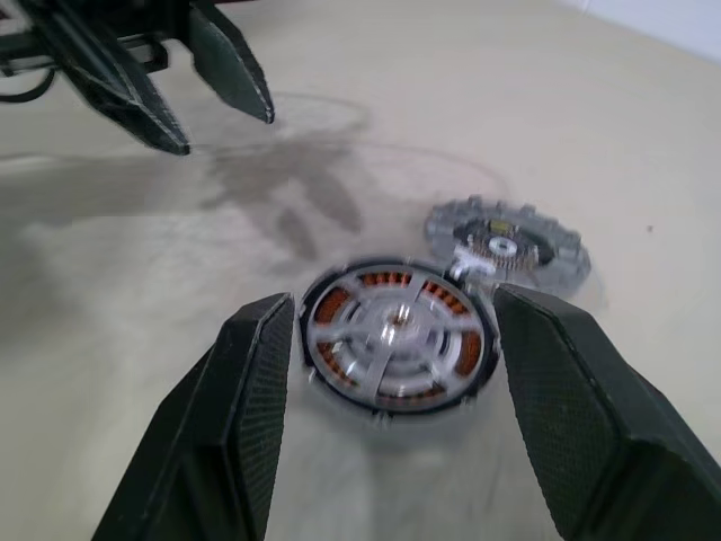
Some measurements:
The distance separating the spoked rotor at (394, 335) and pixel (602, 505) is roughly 14.2 cm.
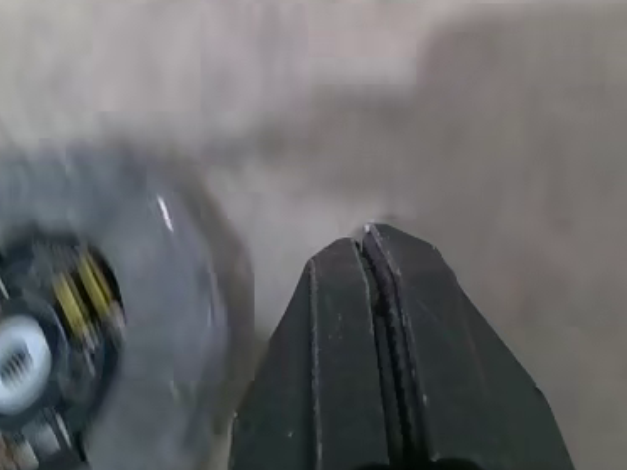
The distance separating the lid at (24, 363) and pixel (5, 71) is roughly 10.5 cm.
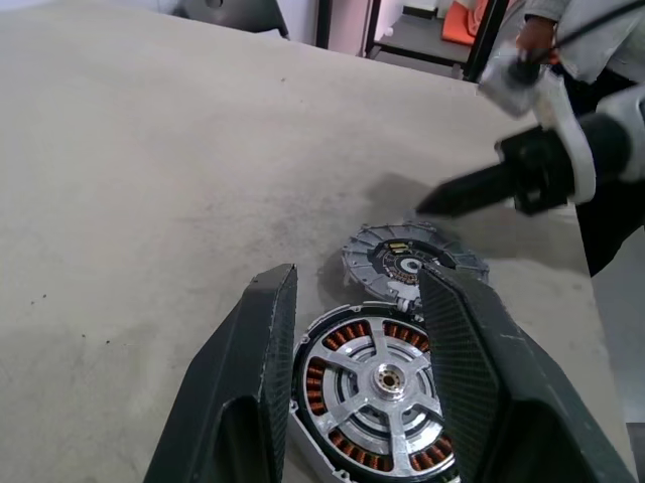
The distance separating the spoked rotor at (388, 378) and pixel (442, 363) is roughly 9.1 cm.
